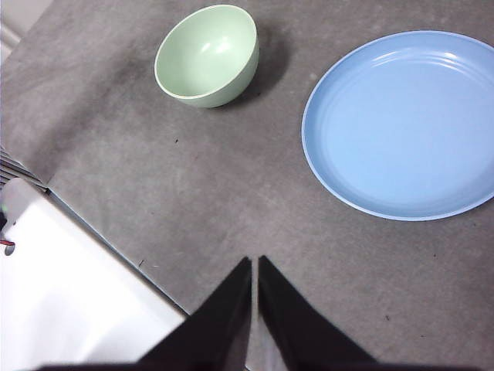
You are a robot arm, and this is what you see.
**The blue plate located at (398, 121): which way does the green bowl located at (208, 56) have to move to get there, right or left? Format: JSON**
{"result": "right"}

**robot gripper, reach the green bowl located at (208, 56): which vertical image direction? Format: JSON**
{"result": "up"}

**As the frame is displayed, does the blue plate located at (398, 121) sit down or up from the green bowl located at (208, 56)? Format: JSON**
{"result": "down"}

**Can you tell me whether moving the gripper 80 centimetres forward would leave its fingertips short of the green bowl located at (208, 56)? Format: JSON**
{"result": false}

